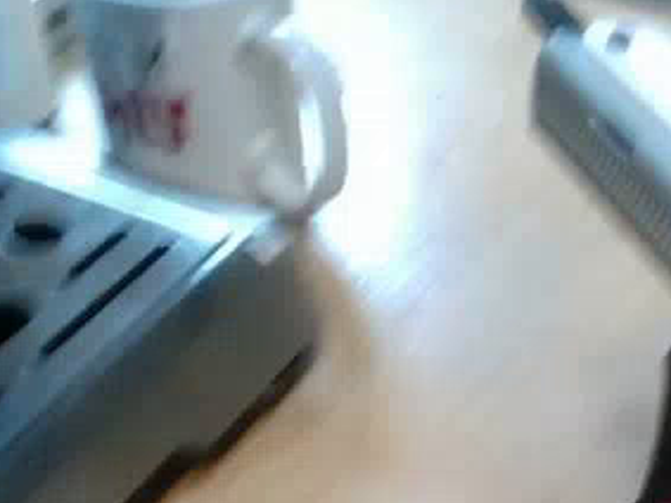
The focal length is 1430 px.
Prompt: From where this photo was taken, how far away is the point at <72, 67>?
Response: 66.8 cm

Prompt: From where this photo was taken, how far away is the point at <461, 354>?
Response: 50.1 cm

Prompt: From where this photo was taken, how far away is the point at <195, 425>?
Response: 44.0 cm

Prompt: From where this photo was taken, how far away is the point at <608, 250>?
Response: 54.6 cm

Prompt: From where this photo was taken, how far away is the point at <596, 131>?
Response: 33.1 cm

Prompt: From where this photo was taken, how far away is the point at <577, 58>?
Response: 34.0 cm

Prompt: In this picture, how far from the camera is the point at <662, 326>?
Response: 50.8 cm

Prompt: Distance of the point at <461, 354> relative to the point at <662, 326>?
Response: 7.5 cm

